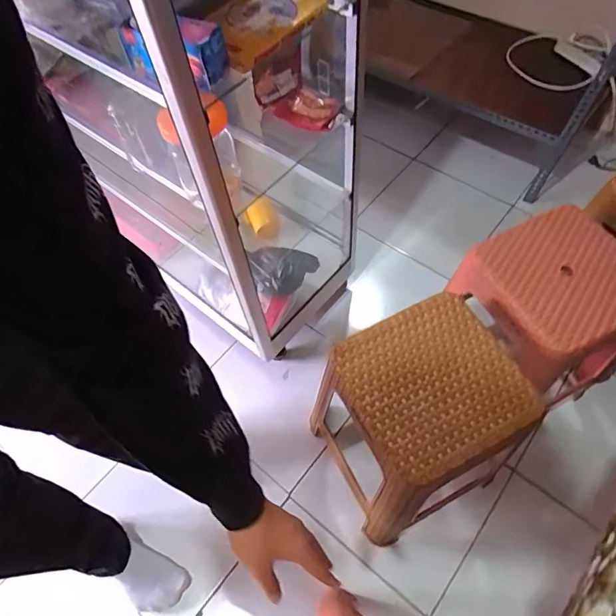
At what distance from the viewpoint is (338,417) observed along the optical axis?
3.969ft

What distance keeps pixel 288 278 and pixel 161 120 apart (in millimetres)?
548

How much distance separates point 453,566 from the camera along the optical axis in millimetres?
1039

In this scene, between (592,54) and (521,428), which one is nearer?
(521,428)

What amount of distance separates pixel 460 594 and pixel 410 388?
0.590 metres

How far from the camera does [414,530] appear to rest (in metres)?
1.080

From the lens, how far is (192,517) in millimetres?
1117

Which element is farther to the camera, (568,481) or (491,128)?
(491,128)

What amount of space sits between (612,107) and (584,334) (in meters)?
1.428

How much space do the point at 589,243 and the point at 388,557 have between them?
2.709 ft

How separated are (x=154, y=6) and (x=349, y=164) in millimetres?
603

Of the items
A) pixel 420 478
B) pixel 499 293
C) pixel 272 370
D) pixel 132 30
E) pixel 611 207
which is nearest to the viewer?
pixel 132 30

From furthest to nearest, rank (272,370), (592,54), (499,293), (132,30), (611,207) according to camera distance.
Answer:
(592,54) > (272,370) > (611,207) > (499,293) > (132,30)

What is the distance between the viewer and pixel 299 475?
1.137 meters

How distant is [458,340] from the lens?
0.803 m

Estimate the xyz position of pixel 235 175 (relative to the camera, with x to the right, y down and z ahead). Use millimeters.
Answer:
(-129, -236, 801)

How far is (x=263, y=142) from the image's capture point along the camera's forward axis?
3.833 feet

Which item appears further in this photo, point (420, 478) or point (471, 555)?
point (471, 555)

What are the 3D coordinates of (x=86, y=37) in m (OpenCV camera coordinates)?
(-0.358, -0.437, 0.723)

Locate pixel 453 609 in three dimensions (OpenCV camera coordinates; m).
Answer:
(0.323, 0.671, 0.996)

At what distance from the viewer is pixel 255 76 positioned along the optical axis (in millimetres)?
840

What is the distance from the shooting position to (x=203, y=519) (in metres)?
1.114

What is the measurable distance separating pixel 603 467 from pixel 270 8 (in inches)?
47.01
